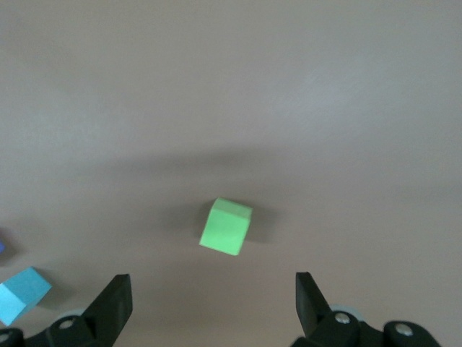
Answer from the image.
- the green block @ x=228, y=220 lateral displacement from the fingertips (inches; count left as positive): -0.3
- remaining stroke from the jaw tips to the green block @ x=228, y=220 (inches): 9.7
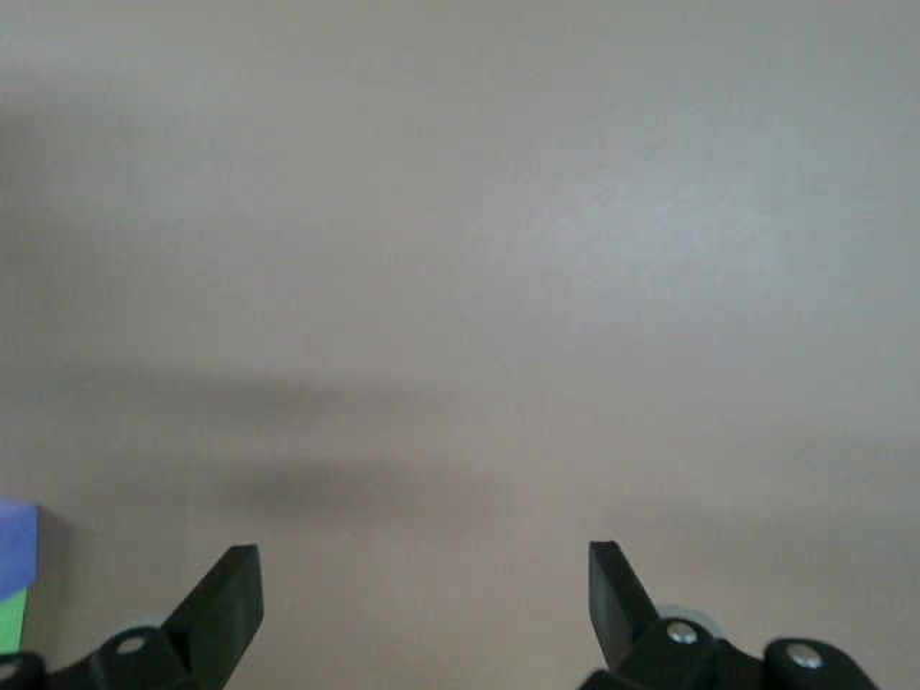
- the purple block @ x=17, y=516 lateral displacement from the fingertips (inches; count left as positive): 11.7
- remaining stroke from the jaw tips to the purple block @ x=17, y=516 (inches): 8.4
